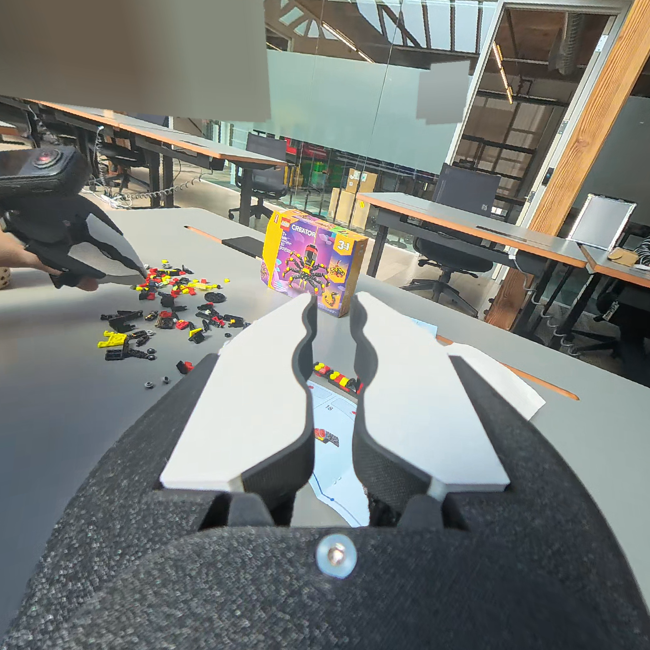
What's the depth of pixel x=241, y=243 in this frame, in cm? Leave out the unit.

83.5

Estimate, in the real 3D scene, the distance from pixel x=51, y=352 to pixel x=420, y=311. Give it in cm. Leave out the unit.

59.4

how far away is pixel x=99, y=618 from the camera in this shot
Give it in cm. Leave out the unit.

4.4

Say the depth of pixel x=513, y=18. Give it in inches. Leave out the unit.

118.4

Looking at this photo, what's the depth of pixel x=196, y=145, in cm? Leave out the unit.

255.4

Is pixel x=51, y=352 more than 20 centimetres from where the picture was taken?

Yes.

